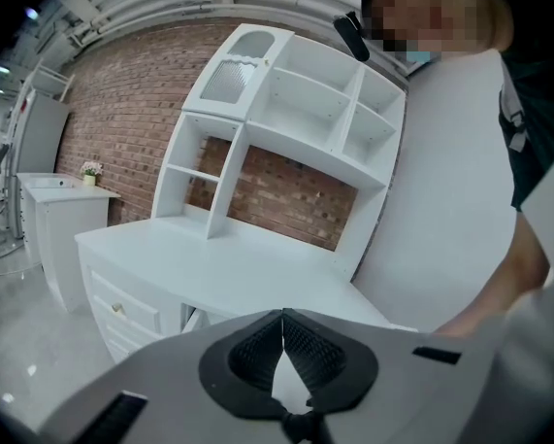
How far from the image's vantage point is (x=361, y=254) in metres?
0.631

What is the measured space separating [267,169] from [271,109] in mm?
348

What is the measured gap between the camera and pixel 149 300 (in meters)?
0.237

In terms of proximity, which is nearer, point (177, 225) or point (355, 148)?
point (177, 225)

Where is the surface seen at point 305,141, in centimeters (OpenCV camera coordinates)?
(11.1, -32.4, 54.3)

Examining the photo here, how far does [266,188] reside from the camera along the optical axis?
856 mm

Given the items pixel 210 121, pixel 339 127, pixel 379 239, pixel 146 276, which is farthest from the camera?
pixel 379 239

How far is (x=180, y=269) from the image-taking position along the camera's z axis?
0.316 metres

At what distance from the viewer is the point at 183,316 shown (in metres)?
0.248

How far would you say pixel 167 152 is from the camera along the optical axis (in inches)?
20.15

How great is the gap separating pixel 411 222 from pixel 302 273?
74.6 cm

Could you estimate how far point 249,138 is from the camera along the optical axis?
66.8 centimetres

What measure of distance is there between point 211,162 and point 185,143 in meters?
0.227

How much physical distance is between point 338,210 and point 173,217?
953 mm

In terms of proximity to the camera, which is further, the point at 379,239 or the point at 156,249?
the point at 379,239

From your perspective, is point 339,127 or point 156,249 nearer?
point 156,249

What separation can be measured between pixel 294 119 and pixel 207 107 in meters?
0.467

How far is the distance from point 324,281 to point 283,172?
0.634 meters

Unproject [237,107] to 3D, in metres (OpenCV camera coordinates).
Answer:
(-0.156, -0.454, 0.491)

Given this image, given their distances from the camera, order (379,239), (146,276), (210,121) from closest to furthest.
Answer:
(146,276)
(210,121)
(379,239)

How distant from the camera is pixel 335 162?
61.0cm

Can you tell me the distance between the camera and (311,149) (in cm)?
56.8

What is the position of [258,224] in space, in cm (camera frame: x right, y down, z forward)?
(-11.2, 1.7, 88.1)
